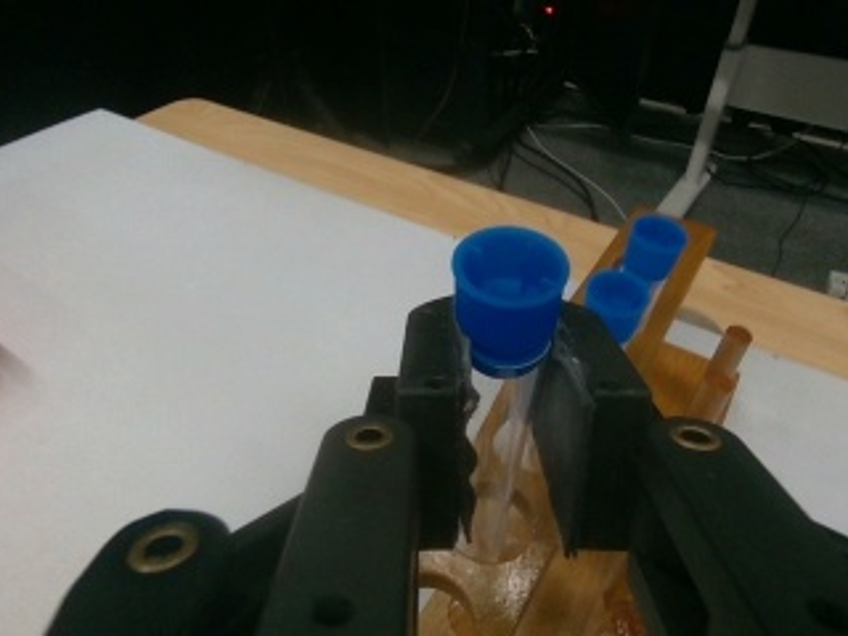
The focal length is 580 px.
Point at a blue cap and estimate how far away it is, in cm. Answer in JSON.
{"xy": [510, 268], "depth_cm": 7.6}
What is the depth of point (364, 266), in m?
0.364
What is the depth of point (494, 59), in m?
1.579
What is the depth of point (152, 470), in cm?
25.6
